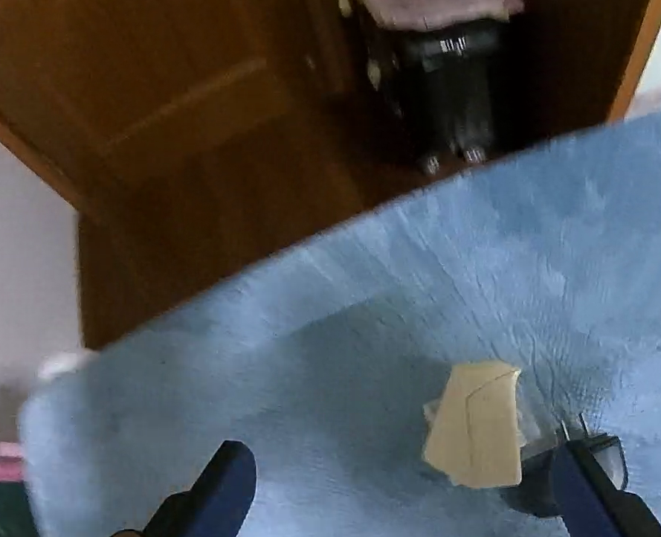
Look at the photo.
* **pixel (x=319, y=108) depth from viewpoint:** 1.276 m
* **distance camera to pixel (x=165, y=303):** 1.135 m
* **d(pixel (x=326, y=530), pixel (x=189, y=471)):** 0.095 m
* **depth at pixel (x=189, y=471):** 0.259 m
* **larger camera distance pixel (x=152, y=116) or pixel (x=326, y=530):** pixel (x=152, y=116)
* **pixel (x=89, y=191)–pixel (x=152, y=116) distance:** 0.322 m
